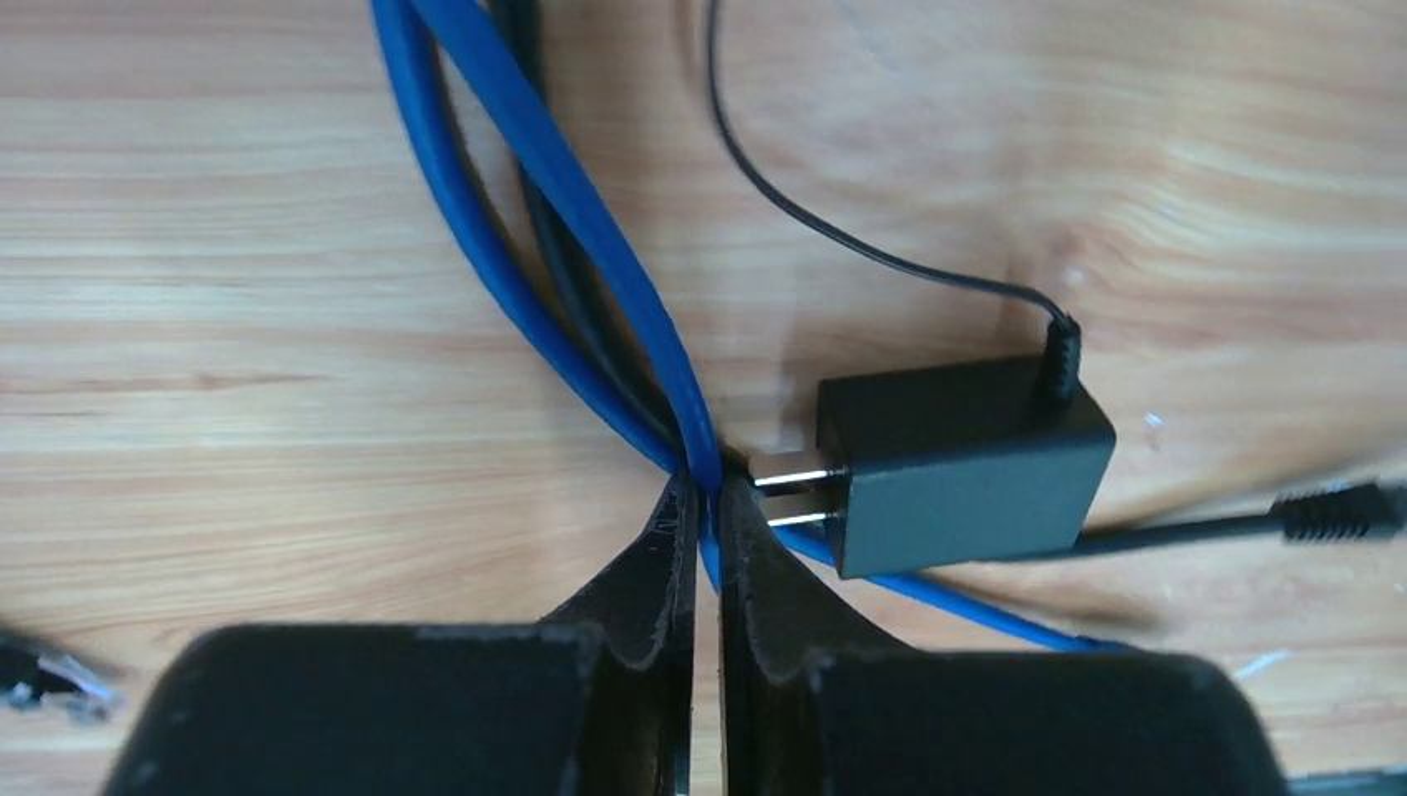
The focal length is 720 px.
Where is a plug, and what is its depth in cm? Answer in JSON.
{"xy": [949, 473], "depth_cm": 12.8}
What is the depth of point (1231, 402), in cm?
16.0
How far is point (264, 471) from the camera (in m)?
0.142
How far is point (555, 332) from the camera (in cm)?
12.2
